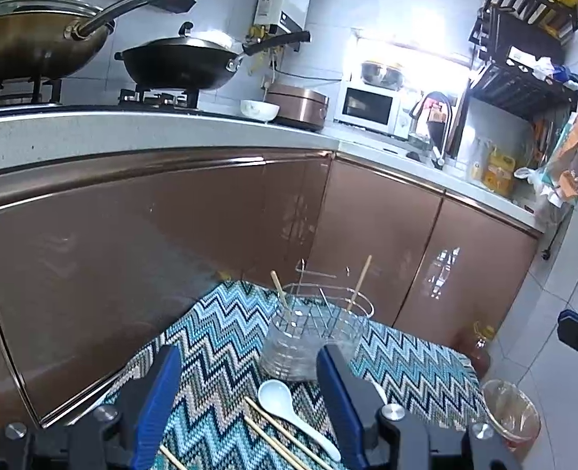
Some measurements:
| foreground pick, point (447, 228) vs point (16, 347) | Point (16, 347) |
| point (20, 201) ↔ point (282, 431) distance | 40 centimetres |
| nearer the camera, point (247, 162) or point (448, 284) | Point (247, 162) |
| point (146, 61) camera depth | 62 centimetres |
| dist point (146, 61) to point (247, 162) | 36 centimetres |
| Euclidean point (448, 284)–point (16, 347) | 130 centimetres |
